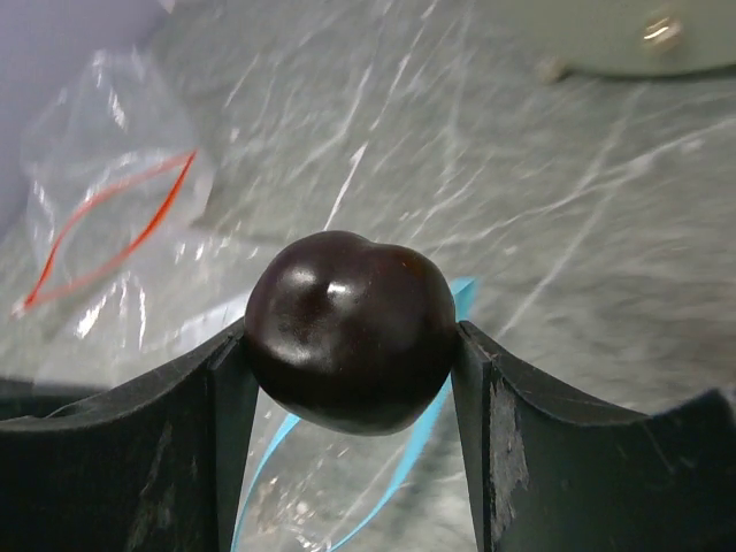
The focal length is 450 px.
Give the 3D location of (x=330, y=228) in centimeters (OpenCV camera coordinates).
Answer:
(-4.0, -3.9, 39.6)

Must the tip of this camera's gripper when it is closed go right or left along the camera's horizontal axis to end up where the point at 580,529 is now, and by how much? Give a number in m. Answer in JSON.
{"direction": "right", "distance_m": 0.032}

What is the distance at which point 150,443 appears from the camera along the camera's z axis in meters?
0.07

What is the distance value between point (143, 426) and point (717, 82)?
409 mm

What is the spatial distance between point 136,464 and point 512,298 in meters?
0.27

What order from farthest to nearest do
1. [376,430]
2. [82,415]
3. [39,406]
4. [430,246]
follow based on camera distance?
[430,246] > [39,406] > [376,430] > [82,415]

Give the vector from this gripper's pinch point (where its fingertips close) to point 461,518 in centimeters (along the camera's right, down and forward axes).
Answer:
(5.2, 12.5, 11.0)

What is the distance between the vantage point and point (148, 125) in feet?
1.56

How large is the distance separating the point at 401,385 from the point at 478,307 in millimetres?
202

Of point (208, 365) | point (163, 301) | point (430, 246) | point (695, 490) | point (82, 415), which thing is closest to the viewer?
point (695, 490)

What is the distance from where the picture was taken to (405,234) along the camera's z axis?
1.193ft

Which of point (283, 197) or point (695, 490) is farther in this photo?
point (283, 197)

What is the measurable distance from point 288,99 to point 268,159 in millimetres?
85

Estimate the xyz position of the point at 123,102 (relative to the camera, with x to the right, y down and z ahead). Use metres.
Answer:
(-0.268, -0.180, 0.473)

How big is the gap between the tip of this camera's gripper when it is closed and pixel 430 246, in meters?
0.21

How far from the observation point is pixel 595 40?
314 mm

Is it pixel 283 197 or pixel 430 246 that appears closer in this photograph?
pixel 430 246

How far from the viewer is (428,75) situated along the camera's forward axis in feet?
1.43

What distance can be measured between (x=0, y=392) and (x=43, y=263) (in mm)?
323

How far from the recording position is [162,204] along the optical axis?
17.58 inches

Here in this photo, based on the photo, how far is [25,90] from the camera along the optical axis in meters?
0.63

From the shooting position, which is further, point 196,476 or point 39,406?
point 39,406

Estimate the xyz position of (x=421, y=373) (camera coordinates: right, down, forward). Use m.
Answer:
(0.012, 0.027, 0.124)

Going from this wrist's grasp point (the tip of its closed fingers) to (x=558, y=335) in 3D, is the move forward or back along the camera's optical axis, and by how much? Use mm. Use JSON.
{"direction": "forward", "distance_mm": 135}

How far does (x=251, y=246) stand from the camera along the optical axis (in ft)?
1.39

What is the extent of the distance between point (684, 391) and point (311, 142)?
1.229ft

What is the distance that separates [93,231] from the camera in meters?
0.53
